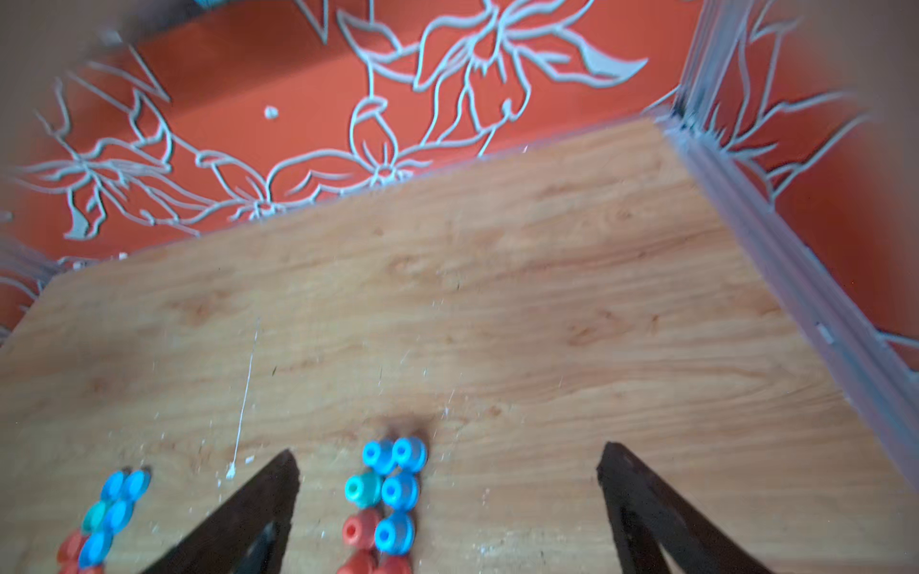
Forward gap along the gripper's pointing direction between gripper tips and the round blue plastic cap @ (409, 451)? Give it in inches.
4.6
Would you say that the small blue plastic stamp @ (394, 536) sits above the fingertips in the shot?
no
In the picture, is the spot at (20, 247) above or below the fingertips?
above
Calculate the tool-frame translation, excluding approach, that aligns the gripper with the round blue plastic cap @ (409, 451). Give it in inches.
left by 1.4, then down by 5.9
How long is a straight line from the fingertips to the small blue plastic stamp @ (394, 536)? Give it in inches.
7.7
